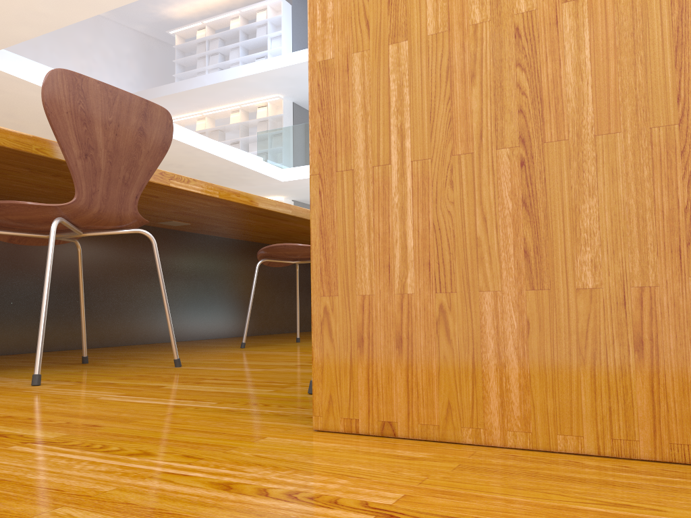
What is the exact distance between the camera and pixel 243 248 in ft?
11.4

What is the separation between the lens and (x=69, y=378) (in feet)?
4.43

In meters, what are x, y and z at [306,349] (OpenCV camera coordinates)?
(-0.15, 0.34, 2.24)

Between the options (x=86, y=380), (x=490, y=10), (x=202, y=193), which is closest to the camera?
(x=490, y=10)

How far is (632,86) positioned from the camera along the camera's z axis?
58cm

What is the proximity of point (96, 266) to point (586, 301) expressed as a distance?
2.37 meters

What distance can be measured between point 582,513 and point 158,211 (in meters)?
2.26

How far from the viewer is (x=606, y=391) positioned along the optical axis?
1.87ft

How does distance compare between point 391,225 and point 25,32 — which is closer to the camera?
point 391,225

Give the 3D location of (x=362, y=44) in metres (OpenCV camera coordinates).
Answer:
(0.02, -0.26, 0.72)

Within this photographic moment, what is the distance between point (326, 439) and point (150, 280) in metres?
2.34

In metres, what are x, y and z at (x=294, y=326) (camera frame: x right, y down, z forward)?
(-0.33, 0.44, 3.91)

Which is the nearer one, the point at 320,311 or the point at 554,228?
the point at 554,228

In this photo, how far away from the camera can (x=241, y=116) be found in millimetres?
12318

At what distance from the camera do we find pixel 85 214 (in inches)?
55.8

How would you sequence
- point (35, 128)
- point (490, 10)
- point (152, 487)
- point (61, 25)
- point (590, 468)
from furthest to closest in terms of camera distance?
1. point (35, 128)
2. point (61, 25)
3. point (490, 10)
4. point (590, 468)
5. point (152, 487)

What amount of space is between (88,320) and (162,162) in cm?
721

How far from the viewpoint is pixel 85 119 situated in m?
1.38

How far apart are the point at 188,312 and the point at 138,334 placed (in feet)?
1.12

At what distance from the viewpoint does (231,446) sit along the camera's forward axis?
2.12 feet

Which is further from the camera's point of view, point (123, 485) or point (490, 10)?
point (490, 10)

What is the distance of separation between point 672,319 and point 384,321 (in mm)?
289

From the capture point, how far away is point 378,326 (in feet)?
2.25
